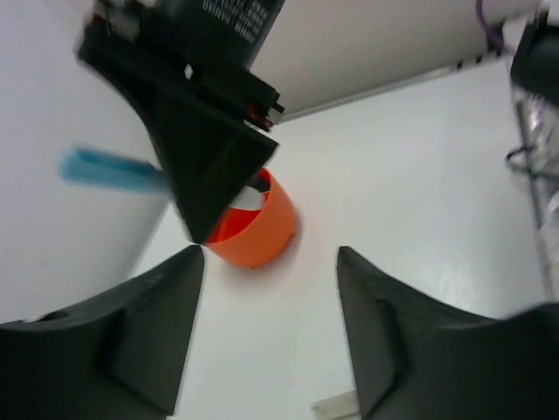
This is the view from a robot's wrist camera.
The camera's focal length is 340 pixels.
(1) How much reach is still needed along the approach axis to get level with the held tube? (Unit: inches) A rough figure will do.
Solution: 2
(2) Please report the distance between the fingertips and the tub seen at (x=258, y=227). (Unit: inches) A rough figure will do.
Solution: 12
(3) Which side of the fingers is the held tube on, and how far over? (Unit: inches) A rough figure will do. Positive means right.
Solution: -3
